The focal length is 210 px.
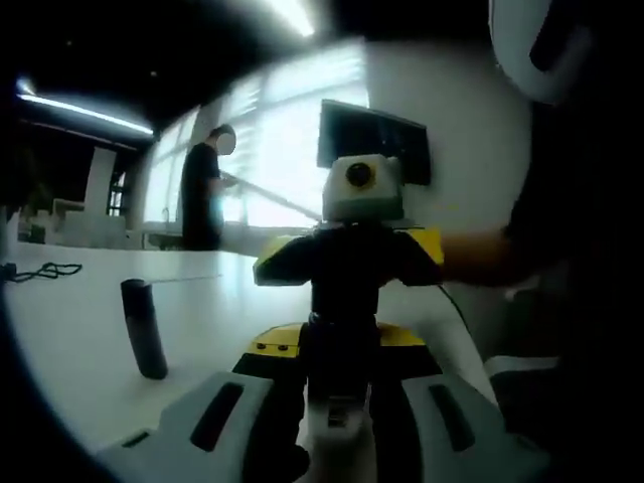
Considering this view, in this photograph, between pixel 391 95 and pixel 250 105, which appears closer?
pixel 391 95

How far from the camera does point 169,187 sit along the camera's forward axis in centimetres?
241.6

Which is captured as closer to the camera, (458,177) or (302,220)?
(458,177)

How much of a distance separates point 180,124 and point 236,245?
2.696m

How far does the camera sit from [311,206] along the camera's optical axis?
1.491 meters

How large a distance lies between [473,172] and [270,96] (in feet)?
6.428

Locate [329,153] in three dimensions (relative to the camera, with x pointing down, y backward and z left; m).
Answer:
(-0.371, -0.943, 0.002)

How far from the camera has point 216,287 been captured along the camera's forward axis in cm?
43.5

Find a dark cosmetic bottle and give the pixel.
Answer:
(146, 332)

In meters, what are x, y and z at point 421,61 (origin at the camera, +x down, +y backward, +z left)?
(-1.400, -1.199, -0.743)

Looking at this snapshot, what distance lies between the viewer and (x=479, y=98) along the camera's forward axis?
1.011 m

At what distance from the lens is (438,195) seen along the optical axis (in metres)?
1.135

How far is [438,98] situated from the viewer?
1144 millimetres

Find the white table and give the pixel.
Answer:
(81, 332)

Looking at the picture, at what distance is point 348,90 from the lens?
1462mm

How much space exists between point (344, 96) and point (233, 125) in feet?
4.169

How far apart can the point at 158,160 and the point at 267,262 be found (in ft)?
14.079

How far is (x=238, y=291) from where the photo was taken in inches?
17.08

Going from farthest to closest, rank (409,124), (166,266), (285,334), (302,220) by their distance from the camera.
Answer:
1. (302,220)
2. (409,124)
3. (166,266)
4. (285,334)

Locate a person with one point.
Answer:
[201,196]
